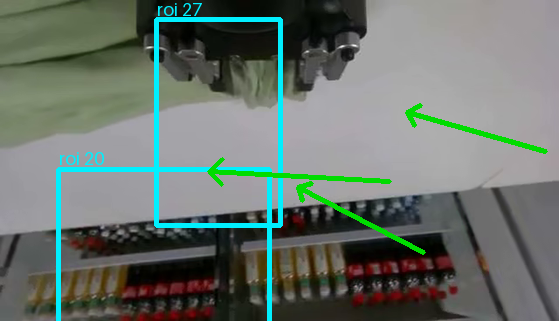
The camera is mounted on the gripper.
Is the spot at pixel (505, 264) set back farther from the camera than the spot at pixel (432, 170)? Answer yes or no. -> yes
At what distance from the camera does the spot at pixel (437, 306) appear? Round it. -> 1.4 meters
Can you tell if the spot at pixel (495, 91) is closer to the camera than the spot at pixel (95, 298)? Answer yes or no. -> yes
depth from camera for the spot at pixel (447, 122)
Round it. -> 0.4 meters
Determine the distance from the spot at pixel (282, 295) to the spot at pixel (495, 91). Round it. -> 1.1 meters
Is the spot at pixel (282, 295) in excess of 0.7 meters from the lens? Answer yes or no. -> yes
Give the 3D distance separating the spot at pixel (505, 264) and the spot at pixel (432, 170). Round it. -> 1.7 meters
